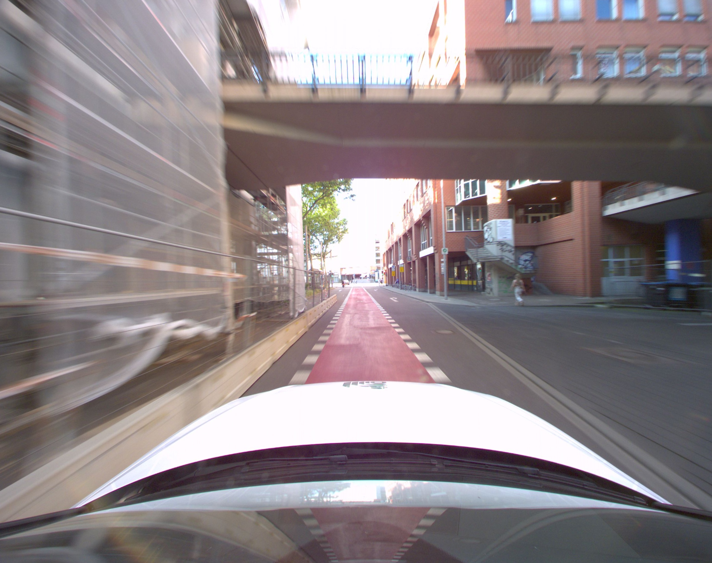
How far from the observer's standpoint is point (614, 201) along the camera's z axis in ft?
58.2

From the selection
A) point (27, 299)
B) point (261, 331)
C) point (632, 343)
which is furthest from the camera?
point (261, 331)

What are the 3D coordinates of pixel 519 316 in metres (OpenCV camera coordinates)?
(6.12, 1.40, 10.32)

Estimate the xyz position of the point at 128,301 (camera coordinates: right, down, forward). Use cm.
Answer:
(-278, 25, 319)

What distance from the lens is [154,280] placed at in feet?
11.5

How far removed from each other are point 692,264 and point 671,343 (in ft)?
45.0

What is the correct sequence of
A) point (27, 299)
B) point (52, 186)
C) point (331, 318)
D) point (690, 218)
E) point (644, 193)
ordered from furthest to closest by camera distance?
point (690, 218) → point (644, 193) → point (331, 318) → point (27, 299) → point (52, 186)

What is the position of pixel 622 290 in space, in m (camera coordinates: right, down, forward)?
(15.74, 0.63, 16.04)

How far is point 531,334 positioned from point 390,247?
46.4 m

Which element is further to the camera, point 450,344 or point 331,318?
point 331,318

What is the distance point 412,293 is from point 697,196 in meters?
18.0

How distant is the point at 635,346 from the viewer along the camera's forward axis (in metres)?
5.81

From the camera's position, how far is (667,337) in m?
6.23

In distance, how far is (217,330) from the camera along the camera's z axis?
4890mm

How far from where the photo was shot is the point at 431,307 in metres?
14.6

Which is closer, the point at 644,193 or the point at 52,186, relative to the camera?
the point at 52,186

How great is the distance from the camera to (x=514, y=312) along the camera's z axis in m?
11.5

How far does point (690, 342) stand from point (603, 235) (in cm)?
1283

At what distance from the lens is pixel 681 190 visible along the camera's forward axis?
1174cm

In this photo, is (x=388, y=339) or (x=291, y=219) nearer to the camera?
(x=388, y=339)

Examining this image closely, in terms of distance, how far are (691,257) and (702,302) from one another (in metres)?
6.47

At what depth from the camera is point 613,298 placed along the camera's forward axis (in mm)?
14146

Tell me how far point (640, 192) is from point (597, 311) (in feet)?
24.2
